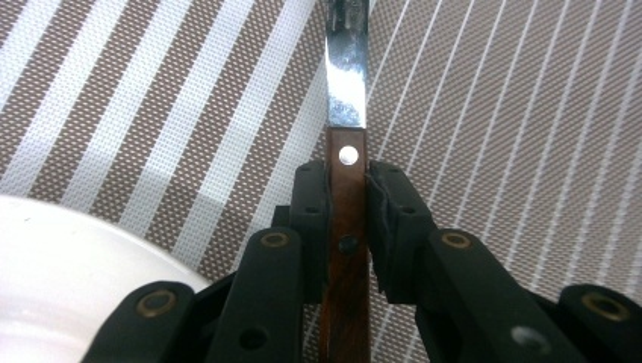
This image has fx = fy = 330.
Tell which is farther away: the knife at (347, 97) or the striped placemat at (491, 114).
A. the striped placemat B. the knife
A.
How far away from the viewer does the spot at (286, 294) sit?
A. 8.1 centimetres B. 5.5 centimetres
B.
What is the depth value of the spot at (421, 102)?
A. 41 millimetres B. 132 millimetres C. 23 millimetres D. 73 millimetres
B.
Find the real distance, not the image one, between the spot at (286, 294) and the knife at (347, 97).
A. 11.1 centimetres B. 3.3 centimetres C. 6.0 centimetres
C.
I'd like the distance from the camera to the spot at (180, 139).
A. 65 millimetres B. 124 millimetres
B.
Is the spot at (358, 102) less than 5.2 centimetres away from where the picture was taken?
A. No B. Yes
A.
